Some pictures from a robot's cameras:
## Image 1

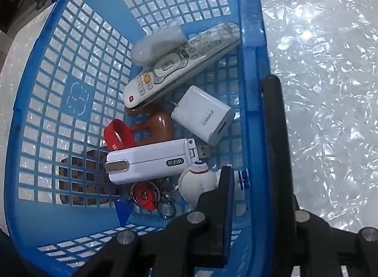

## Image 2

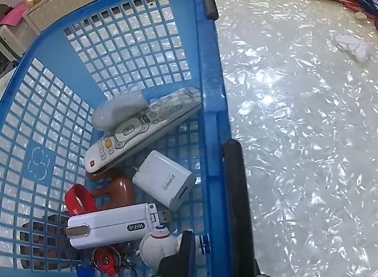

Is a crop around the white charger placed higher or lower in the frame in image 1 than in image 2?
Higher

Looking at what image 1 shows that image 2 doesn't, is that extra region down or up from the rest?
Down

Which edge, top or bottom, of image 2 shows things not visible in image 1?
Top

